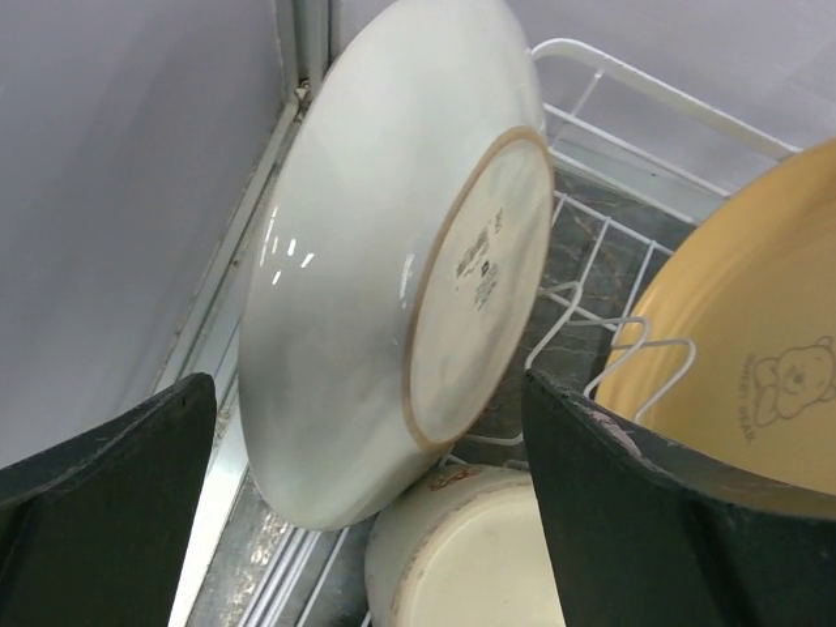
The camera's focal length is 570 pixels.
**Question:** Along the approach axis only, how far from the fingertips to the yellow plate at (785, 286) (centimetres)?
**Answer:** 8.4cm

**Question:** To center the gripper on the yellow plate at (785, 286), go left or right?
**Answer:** right

